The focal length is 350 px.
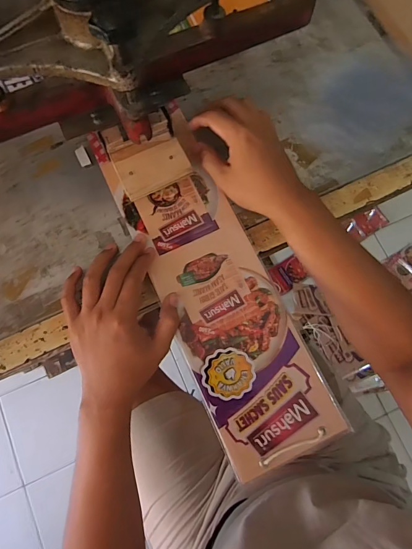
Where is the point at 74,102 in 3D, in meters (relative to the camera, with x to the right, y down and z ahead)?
(-0.146, -0.191, 0.388)

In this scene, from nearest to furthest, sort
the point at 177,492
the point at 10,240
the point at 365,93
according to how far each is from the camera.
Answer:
the point at 10,240, the point at 365,93, the point at 177,492

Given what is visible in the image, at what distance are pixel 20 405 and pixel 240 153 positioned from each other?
4.054ft

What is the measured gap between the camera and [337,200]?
43.9cm

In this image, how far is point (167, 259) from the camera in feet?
1.338

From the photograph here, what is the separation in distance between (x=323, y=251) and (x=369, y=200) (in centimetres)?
11.1

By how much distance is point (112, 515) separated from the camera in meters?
0.385

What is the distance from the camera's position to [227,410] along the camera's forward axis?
1.208 feet

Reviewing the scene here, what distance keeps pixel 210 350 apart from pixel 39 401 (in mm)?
1094

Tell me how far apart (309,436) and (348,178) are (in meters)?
0.307

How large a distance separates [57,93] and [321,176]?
1.044 feet

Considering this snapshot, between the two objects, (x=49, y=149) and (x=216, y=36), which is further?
(x=49, y=149)

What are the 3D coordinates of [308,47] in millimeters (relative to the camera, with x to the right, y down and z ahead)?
(143, -316, 487)

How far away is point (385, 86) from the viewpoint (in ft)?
1.525

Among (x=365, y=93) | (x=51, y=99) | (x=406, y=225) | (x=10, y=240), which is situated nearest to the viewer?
(x=51, y=99)

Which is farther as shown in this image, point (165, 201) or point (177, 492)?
point (177, 492)

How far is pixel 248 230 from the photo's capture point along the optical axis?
0.423 m

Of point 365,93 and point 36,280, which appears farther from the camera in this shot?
point 365,93

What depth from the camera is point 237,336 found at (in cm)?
38.8

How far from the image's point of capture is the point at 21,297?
39.6cm

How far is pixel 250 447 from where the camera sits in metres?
0.359

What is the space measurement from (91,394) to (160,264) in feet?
0.521

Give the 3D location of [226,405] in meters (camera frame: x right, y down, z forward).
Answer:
(0.022, 0.138, 0.370)
